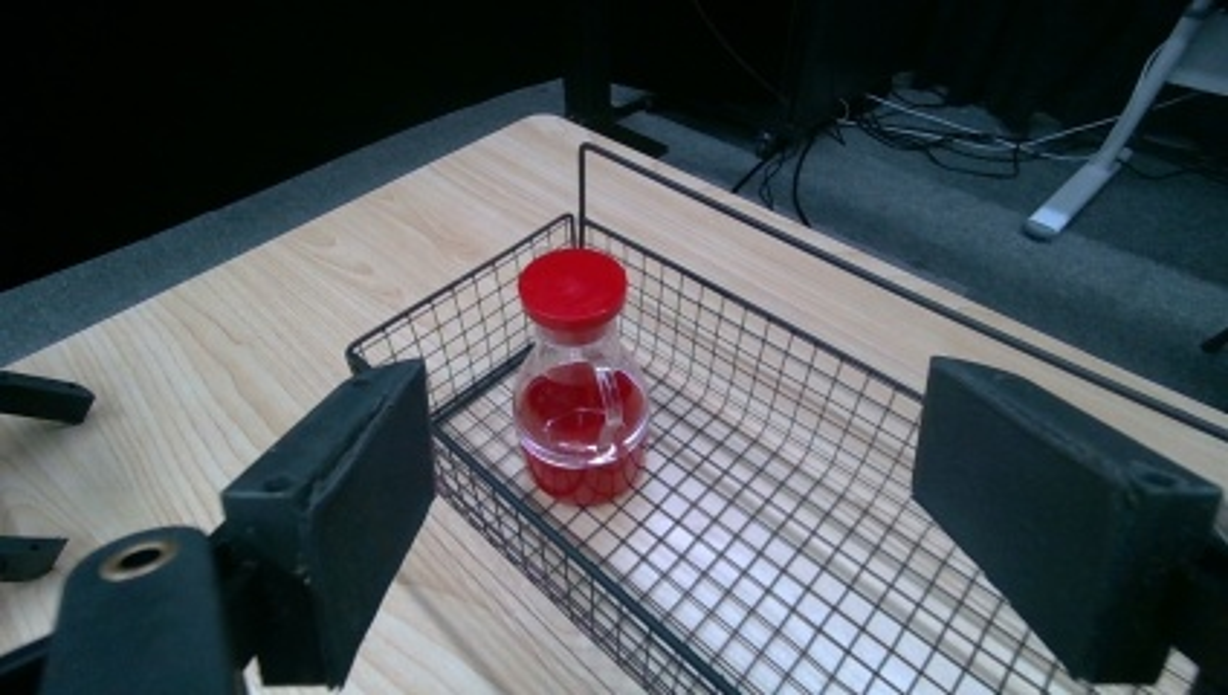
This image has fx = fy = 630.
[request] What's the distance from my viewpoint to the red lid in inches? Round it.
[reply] ~10in
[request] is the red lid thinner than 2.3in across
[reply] yes
